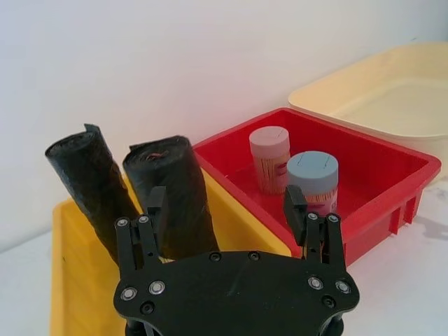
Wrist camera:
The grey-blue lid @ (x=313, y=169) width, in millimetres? Somewhere near 45 mm.
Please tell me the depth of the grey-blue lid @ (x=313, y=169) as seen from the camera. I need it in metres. Looks like 0.261 m.
